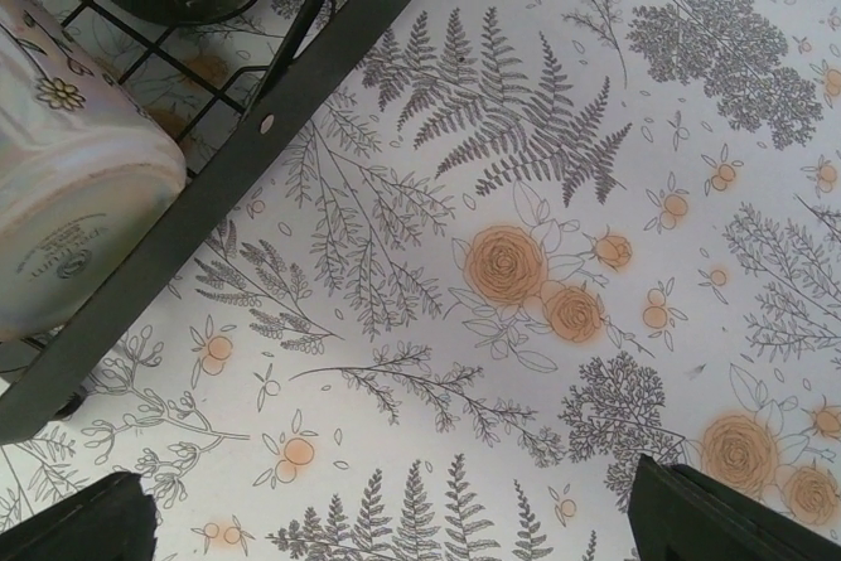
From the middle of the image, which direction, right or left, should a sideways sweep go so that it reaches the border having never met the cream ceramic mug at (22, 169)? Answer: right
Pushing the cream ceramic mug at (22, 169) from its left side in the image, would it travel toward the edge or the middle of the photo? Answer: the middle
